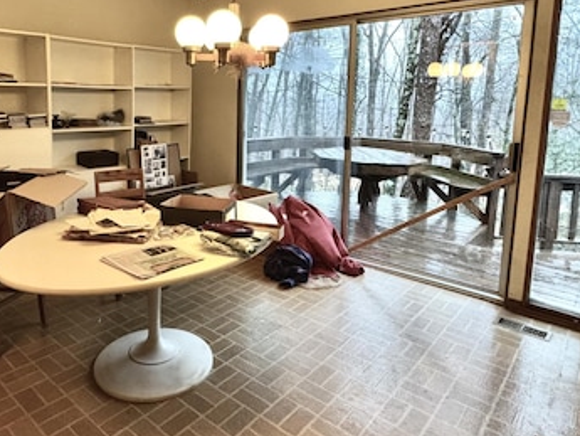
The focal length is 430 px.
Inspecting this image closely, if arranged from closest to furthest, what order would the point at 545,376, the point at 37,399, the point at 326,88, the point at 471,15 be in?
the point at 37,399
the point at 545,376
the point at 471,15
the point at 326,88

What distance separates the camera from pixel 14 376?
2.21 m

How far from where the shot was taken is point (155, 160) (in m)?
3.98

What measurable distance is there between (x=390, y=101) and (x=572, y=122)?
4.20ft

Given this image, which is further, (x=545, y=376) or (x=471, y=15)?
(x=471, y=15)

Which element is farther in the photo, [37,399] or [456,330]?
[456,330]

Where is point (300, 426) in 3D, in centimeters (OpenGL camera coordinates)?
(2, -93, -214)

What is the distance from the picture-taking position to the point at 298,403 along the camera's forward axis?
90.0 inches

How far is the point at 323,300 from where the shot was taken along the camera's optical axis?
333cm

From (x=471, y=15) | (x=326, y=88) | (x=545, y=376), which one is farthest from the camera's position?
(x=326, y=88)

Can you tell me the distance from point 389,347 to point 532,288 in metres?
1.27

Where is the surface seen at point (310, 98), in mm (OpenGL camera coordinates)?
(172, 1220, -4226)

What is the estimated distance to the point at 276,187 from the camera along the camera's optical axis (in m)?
4.76

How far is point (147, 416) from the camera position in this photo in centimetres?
207

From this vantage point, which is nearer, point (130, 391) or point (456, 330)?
point (130, 391)

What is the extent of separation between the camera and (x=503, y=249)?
345 cm

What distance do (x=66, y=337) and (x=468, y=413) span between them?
2.22 metres

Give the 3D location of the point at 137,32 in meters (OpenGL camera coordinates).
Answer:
(-1.61, 1.93, -4.04)

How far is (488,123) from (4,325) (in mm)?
3693

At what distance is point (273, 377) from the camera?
2.44 metres

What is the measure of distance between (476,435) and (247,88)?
343 cm

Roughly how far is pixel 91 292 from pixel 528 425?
2084mm

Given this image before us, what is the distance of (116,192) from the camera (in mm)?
2935
